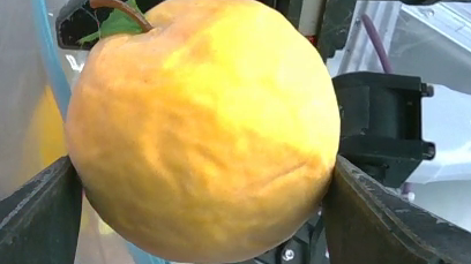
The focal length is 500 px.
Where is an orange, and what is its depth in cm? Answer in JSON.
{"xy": [202, 128], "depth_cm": 10.6}
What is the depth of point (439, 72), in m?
0.590
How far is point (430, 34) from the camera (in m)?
0.608
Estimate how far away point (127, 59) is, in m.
0.116
